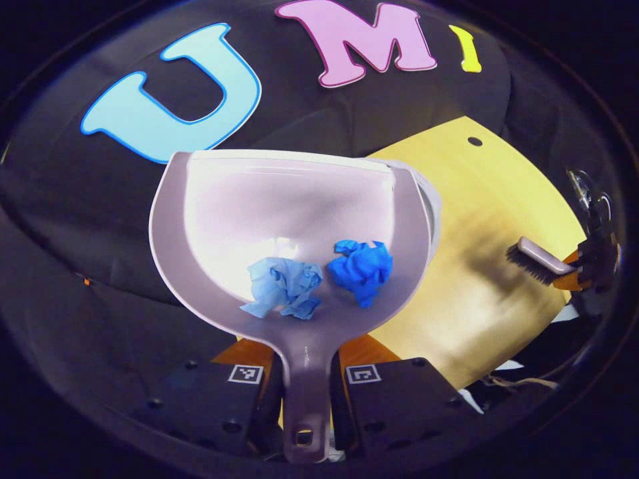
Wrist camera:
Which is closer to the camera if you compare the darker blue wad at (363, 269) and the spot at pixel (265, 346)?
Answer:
the spot at pixel (265, 346)
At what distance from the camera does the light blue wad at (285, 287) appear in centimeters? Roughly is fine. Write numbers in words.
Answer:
fifteen centimetres
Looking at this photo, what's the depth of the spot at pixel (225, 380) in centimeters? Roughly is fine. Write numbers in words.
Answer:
six centimetres
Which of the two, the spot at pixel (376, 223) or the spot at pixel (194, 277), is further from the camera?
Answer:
the spot at pixel (376, 223)
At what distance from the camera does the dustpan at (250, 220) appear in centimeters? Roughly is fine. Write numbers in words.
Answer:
sixteen centimetres
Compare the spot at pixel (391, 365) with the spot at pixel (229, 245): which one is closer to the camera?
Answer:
the spot at pixel (391, 365)
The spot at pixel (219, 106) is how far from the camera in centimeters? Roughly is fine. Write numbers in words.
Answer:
nineteen centimetres
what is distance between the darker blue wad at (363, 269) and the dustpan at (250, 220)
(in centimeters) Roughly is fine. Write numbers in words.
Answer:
nine centimetres
